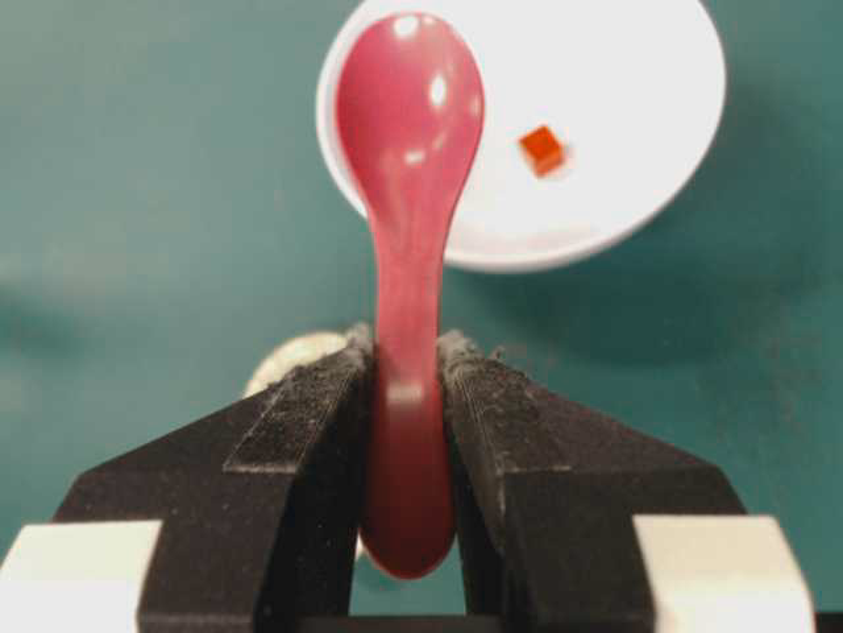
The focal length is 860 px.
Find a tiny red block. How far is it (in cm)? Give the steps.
Location: (540, 148)
Opposite edges: (531, 131), (555, 170)
Span in the image = √((555 − 531)² + (170 − 131)²) = 46 px
True span ≈ 2.0 cm
Distance from the camera = focal length × true span ÷ span in the image = 860 × 2.0 ÷ 46 = 37.4 cm
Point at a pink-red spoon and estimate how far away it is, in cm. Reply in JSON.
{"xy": [406, 158], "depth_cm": 17.0}
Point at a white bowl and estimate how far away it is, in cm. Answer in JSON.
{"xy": [632, 173], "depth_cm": 35.8}
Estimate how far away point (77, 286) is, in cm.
41.5
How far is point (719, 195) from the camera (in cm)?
37.4
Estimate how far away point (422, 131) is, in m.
0.171
